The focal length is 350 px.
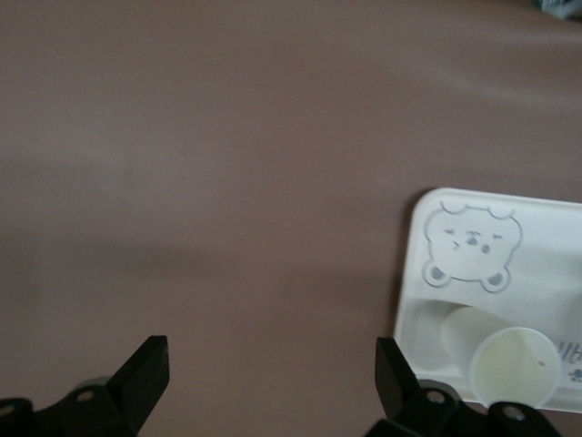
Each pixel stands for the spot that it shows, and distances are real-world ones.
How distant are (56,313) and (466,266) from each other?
432 millimetres

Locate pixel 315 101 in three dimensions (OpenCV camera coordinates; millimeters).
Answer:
(21, -120, 351)

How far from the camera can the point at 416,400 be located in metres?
0.106

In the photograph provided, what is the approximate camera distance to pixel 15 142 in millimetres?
351

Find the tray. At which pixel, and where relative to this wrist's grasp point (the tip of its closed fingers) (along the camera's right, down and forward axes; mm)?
[546, 274], offset (277, -7, 204)

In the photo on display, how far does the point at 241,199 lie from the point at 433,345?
254 millimetres

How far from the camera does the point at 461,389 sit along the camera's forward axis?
1.240 ft

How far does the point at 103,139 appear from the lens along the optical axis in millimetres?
352

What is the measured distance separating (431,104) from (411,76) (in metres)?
0.035

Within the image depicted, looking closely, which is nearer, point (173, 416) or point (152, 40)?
point (152, 40)

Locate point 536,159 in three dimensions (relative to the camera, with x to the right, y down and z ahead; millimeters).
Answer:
(250, -64, 359)

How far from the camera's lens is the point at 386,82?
350mm

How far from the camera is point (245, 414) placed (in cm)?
38.1

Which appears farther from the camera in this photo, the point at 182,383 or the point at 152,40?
the point at 182,383

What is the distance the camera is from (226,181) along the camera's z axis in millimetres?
357

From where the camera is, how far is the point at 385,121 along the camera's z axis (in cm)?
35.4

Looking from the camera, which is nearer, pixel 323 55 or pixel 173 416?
pixel 323 55

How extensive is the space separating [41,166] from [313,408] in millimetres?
380
